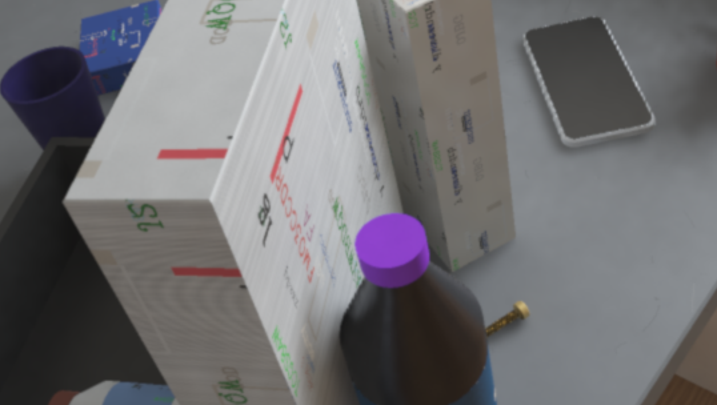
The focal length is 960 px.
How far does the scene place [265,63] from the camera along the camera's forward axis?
1.166 feet

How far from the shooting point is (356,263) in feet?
1.597

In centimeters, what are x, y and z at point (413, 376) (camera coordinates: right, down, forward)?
(2.4, 7.6, 42.2)

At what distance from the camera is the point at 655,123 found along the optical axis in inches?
27.74

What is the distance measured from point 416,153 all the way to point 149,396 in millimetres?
213

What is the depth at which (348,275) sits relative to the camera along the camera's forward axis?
0.472 m

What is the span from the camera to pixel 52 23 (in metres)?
0.952

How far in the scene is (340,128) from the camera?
0.456 metres

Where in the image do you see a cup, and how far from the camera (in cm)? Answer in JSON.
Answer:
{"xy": [60, 108], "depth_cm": 71.1}

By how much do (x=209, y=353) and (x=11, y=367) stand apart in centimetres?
33.1

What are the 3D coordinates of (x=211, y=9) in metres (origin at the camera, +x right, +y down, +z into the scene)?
(-0.059, -0.077, 0.383)

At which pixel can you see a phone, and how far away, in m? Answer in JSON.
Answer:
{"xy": [587, 83], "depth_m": 0.735}

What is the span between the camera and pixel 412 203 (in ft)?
2.141

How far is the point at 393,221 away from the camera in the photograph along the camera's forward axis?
410mm
